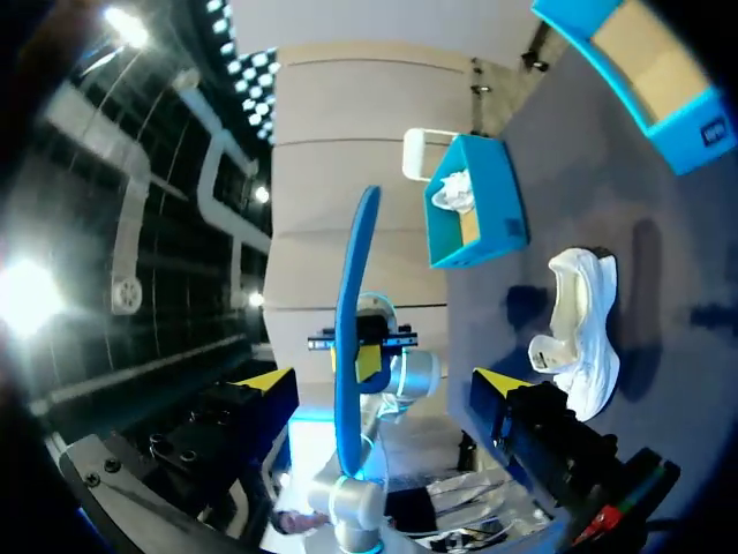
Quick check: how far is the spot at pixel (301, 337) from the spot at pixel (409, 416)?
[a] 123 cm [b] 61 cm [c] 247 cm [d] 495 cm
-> a
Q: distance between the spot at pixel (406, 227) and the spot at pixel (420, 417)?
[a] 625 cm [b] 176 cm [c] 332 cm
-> b
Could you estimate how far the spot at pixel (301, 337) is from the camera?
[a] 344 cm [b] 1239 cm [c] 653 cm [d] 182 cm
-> d
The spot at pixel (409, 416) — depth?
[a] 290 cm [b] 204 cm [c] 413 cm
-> b
